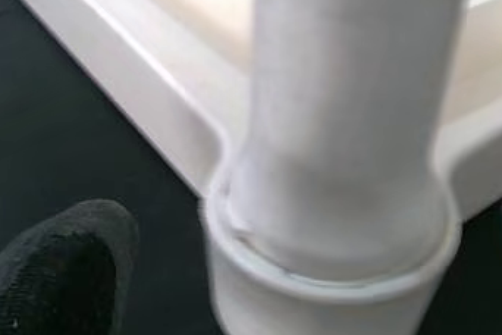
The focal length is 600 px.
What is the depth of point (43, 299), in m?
0.068
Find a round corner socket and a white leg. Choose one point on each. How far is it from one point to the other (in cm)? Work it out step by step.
Round corner socket: pixel (310, 331), depth ≈ 11.8 cm
White leg: pixel (332, 221), depth ≈ 10.3 cm
Offset across the image ≈ 2.4 cm
Depth offset = 11.8 − 10.3 = 1.5 cm
Total distance = √(offset across the image² + depth offset²) = √(2.4² + 1.5²) = 2.8 cm
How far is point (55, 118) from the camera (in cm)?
20.9
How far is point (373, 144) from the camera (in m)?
0.094
